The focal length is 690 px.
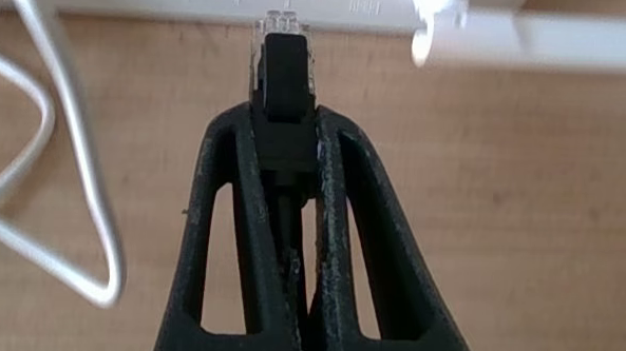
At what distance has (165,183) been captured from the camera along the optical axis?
165mm

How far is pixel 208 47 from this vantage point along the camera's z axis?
0.19m

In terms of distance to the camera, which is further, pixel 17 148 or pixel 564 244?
pixel 564 244

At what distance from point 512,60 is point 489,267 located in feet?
0.17

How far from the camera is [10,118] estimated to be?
6.44 inches

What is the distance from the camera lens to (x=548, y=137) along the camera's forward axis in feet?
0.65

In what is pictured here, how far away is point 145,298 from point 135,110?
5.0cm

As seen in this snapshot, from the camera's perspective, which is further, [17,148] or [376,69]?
[376,69]

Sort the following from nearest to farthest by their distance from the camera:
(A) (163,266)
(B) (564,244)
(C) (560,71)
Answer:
(A) (163,266) < (B) (564,244) < (C) (560,71)

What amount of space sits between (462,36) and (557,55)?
26 millimetres

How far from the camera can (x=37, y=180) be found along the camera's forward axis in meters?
0.16

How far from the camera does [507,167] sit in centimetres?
18.9

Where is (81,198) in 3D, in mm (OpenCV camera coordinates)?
(-55, 6, 158)

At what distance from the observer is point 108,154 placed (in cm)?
16.5

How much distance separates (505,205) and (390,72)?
0.157 feet

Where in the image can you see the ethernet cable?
[284, 76]

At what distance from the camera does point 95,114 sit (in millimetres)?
169

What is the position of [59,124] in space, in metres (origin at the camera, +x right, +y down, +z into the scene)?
(-0.064, -0.013, 0.166)
